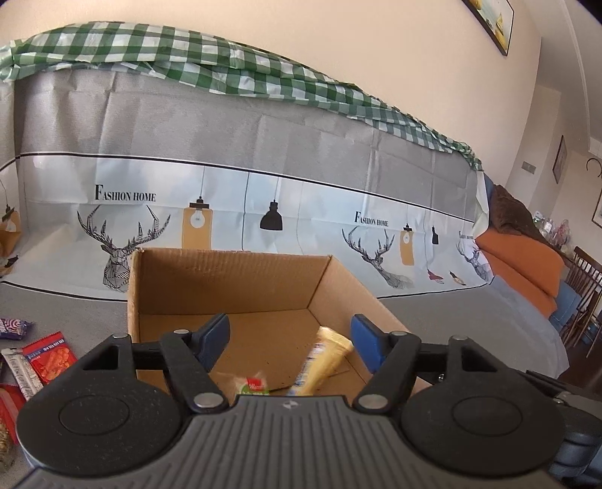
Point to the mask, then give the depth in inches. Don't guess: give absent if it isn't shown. absent
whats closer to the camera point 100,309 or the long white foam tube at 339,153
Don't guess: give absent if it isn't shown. absent
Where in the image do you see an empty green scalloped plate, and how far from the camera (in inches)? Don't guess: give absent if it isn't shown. absent
